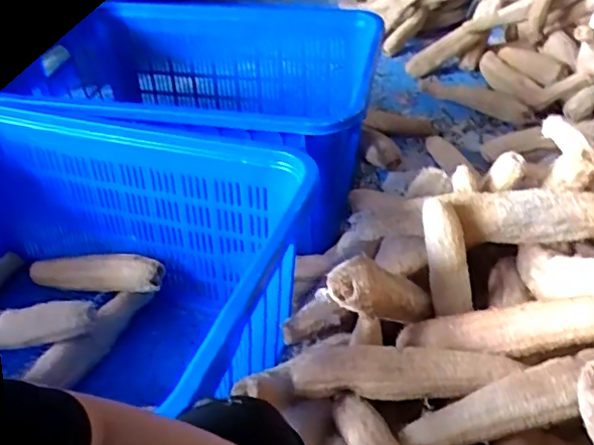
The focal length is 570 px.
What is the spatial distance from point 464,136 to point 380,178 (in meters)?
0.340

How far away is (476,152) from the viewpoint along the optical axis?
168.3 centimetres

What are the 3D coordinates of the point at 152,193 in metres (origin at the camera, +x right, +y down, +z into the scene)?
(-0.273, -0.054, 1.081)

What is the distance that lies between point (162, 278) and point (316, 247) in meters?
0.326

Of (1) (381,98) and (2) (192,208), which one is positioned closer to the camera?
(2) (192,208)

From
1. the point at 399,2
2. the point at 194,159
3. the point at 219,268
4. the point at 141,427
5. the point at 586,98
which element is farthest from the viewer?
the point at 399,2

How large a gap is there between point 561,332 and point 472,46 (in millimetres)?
1505

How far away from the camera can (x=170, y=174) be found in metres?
1.046

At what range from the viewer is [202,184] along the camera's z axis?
1030 millimetres

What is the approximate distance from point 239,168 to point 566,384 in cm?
60.9

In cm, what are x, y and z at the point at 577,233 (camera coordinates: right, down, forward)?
(47.3, 1.8, 96.3)

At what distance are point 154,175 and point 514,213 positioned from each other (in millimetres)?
641

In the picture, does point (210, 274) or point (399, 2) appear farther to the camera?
point (399, 2)

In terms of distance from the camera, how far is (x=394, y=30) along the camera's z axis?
2.183 m

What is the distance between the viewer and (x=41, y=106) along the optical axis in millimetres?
1102

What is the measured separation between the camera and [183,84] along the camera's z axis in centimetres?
173.3

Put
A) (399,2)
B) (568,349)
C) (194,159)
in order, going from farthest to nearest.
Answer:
(399,2) > (194,159) > (568,349)

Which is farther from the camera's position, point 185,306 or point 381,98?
point 381,98

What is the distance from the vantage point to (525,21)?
1908 millimetres

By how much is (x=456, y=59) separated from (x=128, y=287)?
145.9 centimetres

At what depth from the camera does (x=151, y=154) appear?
1.041m

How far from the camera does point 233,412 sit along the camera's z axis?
516mm

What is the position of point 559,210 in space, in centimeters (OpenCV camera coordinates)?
(42.7, -1.9, 93.0)
